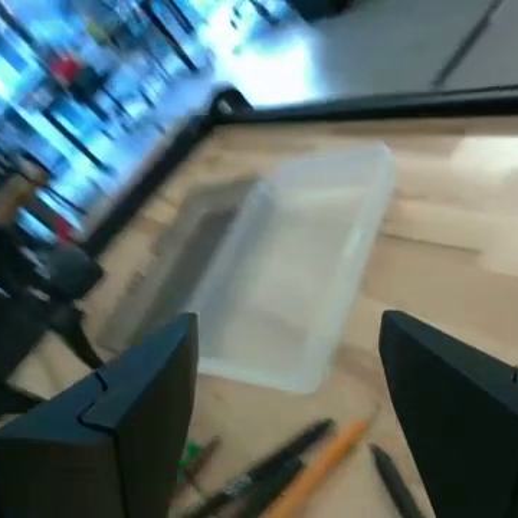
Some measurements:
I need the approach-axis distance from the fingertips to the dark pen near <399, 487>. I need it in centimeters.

8.6 centimeters

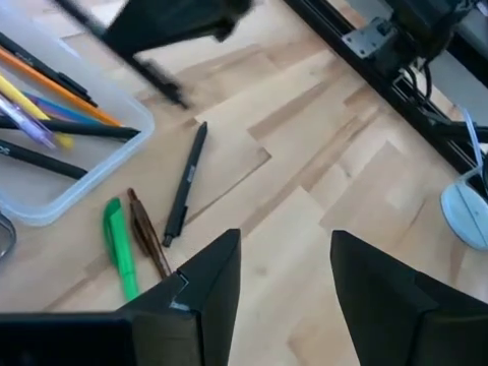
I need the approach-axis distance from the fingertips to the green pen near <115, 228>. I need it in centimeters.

13.3 centimeters

